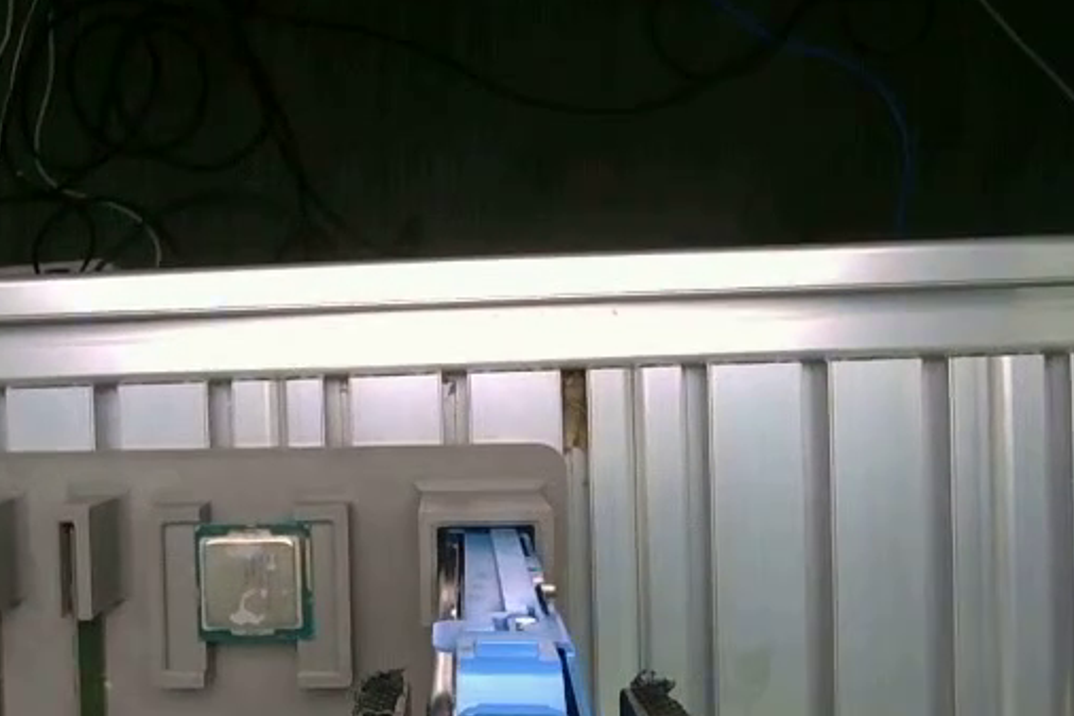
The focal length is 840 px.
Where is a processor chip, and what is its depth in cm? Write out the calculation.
Position in the image: (255, 583)
Edge pixels: (196, 585), (310, 582)
Size in pixels = sqrt((310 - 196)^2 + (585 - 582)^2) = 114 px
True size: about 3.7 cm
Distance = focal length * true size / size in pixels = 840 * 3.7 / 114 = 27.3 cm
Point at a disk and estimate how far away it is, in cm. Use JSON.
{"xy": [510, 706], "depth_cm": 12.3}
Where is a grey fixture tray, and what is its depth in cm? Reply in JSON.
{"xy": [264, 493], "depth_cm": 27.3}
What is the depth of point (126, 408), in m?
0.28
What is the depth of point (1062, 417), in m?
0.27
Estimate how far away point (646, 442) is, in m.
0.28
